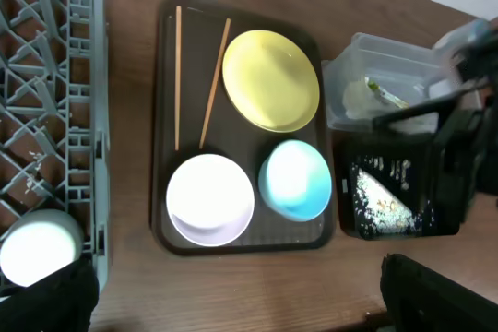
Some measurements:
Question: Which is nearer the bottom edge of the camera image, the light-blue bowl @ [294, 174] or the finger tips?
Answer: The finger tips are nearer the bottom of the camera image than the light-blue bowl @ [294, 174].

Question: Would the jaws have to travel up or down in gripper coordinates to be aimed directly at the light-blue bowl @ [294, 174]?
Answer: Go down.

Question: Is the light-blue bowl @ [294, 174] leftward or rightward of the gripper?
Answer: That's right.

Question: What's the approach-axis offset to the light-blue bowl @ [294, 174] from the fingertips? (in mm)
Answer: 364 mm in the pointing direction.

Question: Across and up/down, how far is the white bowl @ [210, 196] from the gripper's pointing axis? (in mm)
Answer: It's 35 mm left and 157 mm down in the gripper's frame.

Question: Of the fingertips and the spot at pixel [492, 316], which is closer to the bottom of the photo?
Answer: The spot at pixel [492, 316] is closer to the bottom edge than the fingertips.

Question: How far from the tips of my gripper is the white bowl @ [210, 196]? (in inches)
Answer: approx 13.3 in

